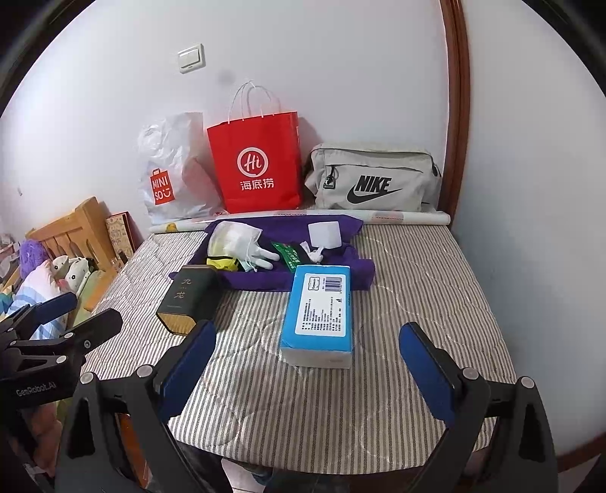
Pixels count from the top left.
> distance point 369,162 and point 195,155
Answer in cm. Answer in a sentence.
The distance separating point 369,162 and point 195,155 is roughly 47.5 centimeters.
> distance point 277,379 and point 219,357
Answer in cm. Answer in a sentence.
The distance separating point 277,379 and point 219,357 is roughly 10.2 centimeters.
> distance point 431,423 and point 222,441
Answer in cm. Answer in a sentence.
The distance separating point 431,423 and point 222,441 is roughly 27.4 centimeters.
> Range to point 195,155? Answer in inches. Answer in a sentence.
The distance from the camera to point 195,155 is 21.7 inches.
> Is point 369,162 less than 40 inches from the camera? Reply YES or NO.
YES
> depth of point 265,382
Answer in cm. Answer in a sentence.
Point 265,382 appears at a camera distance of 29.1 centimeters.
